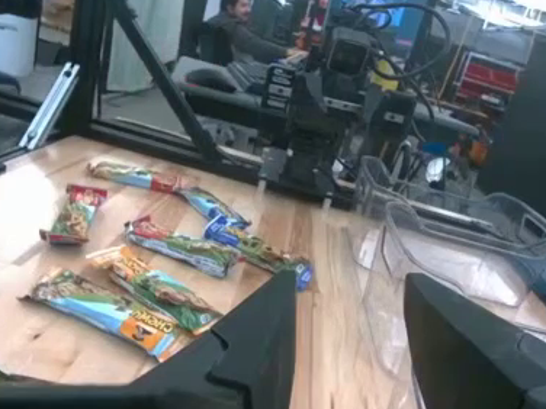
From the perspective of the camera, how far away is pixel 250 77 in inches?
49.79

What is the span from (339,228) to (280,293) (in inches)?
23.70

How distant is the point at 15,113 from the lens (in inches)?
30.31

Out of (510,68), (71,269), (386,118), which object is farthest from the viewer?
(510,68)

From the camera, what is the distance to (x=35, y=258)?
1.399ft

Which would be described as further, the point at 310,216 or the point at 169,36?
the point at 169,36

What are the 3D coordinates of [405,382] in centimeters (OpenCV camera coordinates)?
(11.3, 15.1, 38.9)

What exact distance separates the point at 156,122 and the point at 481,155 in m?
4.840

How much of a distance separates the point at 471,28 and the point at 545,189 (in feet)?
6.361

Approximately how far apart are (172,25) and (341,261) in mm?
4361

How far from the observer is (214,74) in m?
1.178

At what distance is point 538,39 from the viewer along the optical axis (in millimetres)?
4484

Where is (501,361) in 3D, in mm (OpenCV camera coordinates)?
(31, 22, 62)

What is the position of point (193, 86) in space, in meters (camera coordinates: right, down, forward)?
(-0.183, -0.278, 1.127)

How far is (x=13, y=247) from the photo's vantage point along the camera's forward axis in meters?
0.435

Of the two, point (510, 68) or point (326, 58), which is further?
point (510, 68)

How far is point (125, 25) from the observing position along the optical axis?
70.8cm

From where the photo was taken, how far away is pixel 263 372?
6.6 centimetres

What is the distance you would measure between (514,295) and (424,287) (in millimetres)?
610

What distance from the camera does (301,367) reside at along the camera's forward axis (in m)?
0.378

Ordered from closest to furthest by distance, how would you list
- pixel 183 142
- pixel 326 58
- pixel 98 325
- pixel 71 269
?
pixel 98 325 → pixel 71 269 → pixel 326 58 → pixel 183 142

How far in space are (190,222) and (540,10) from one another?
537.2 centimetres

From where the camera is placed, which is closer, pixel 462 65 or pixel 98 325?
pixel 98 325
